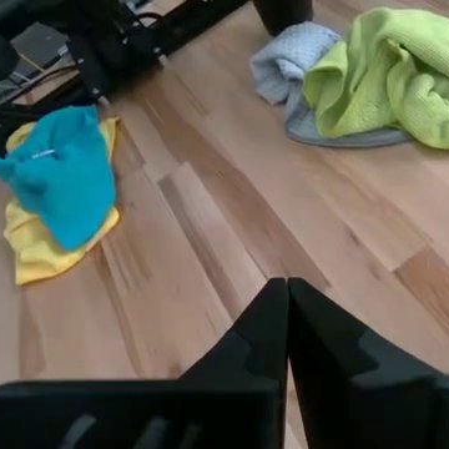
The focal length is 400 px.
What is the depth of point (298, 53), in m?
0.43
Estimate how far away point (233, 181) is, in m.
0.44
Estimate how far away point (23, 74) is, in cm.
73.5
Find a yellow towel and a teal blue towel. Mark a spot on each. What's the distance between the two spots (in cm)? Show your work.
Yellow towel: at (43, 261), depth ≈ 45.3 cm
Teal blue towel: at (57, 175), depth ≈ 47.4 cm
Difference across the image ≈ 10.0 cm
Depth difference = 47.4 − 45.3 = 2.1 cm
Total distance = √(difference across the image² + depth difference²) = √(10.0² + 2.1²) = 10.2 cm
